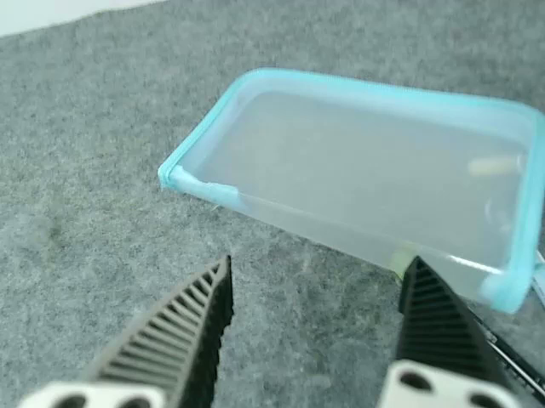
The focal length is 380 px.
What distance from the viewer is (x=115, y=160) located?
291 millimetres

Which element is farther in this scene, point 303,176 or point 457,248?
point 303,176

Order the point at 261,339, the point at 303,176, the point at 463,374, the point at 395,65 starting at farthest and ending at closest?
the point at 395,65 → the point at 303,176 → the point at 261,339 → the point at 463,374

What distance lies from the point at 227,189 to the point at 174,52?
6.55 inches

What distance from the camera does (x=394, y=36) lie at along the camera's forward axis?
0.327 m

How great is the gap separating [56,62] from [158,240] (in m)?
0.221

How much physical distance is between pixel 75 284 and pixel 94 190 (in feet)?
0.229

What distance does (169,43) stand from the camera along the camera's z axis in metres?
0.352

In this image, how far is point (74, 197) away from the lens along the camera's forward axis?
27.8cm

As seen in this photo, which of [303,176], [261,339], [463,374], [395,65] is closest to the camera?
[463,374]

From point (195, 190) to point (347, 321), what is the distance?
0.413 ft

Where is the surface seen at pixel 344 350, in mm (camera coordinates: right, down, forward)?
(40, 79, 210)

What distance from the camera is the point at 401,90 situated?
283 mm

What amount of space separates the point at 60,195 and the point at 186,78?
13.8 cm

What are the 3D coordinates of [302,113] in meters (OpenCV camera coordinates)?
(0.024, -0.071, 0.296)

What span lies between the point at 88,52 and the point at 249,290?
278 mm

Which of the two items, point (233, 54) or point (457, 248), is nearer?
point (457, 248)

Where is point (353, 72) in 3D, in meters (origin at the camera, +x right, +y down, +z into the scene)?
(0.067, -0.107, 0.312)

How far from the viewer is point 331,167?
0.881ft

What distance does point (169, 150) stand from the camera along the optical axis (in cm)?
29.1

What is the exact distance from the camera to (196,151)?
280mm

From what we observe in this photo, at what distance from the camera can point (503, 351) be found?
199 millimetres

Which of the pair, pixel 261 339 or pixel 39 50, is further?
pixel 39 50
